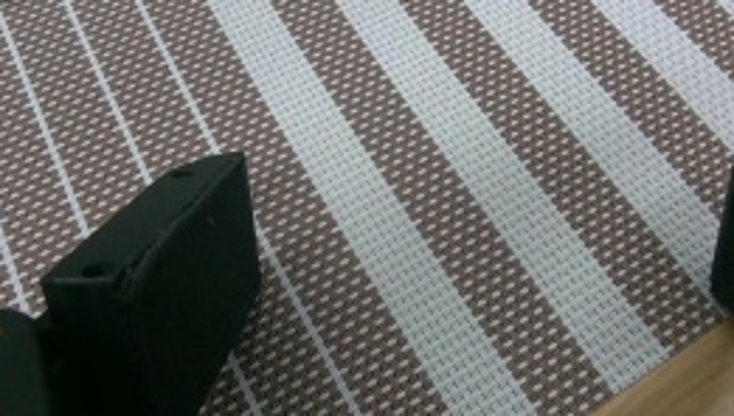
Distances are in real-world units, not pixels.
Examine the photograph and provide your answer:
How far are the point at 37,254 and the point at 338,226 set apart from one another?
2.01 inches

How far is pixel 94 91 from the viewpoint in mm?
125

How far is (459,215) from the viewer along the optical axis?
0.345ft

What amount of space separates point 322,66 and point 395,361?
0.060 m

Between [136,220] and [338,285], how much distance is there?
3.7cm

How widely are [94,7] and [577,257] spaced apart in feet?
0.361

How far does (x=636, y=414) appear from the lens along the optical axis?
88 mm

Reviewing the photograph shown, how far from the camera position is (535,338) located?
0.094 meters

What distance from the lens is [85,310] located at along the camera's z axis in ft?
0.213

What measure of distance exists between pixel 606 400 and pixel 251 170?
0.072m

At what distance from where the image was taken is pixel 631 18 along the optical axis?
0.119m

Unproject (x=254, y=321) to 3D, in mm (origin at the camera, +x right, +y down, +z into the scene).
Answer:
(-18, 18, 101)

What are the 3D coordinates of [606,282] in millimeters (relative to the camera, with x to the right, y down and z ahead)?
(40, 12, 97)

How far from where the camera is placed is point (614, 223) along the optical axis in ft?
0.331

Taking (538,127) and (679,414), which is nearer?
(679,414)

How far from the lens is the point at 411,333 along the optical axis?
9.7cm

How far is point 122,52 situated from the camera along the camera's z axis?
129 mm

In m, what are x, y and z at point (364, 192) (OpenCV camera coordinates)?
(0.000, -0.003, 0.109)

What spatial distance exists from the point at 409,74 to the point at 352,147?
0.019 metres

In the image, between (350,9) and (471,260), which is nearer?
(471,260)

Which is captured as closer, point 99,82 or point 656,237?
point 656,237
